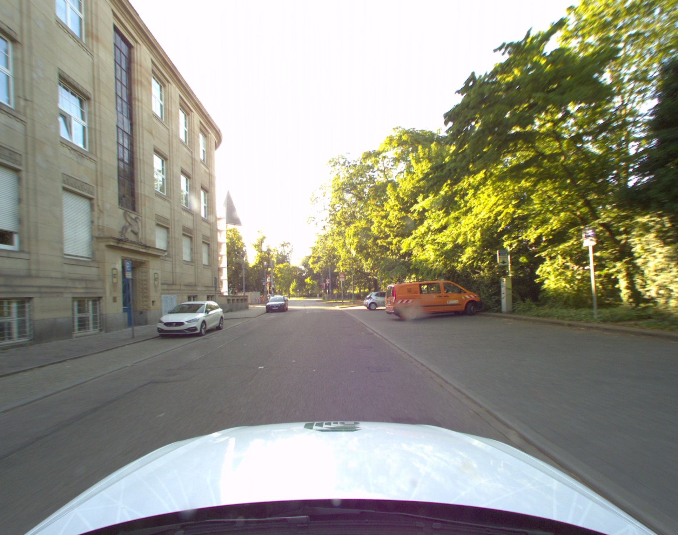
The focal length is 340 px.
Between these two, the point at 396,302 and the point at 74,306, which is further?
the point at 396,302

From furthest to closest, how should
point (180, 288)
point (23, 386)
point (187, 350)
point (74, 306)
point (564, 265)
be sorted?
point (180, 288) > point (564, 265) > point (74, 306) > point (187, 350) > point (23, 386)

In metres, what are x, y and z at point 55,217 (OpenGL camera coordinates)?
(-10.28, 1.76, -12.11)

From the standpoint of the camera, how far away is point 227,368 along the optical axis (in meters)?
7.18

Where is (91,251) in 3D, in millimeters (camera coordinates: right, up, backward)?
(-10577, 659, -14193)

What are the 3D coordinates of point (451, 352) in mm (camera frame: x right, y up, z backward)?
(2679, -2029, -8112)

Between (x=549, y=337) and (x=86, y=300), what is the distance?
16430 millimetres

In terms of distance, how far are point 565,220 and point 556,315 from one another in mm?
3605

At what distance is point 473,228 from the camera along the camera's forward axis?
16368mm

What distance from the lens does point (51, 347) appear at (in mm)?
10368

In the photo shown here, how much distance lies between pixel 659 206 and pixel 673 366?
4725 millimetres

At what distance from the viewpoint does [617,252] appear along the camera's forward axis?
11908 mm

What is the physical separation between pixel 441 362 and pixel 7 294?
12.6m

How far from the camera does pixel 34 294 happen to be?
35.6 feet

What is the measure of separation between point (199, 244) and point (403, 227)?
50.6ft

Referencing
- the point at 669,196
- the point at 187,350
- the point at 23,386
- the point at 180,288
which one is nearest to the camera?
the point at 23,386

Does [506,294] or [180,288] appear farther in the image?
[180,288]

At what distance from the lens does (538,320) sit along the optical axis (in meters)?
13.0

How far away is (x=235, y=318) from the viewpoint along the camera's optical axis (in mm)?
23776

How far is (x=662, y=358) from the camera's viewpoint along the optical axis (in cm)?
631

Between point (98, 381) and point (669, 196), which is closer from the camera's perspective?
point (98, 381)

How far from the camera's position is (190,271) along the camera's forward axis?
77.2ft

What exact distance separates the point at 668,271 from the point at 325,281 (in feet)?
206
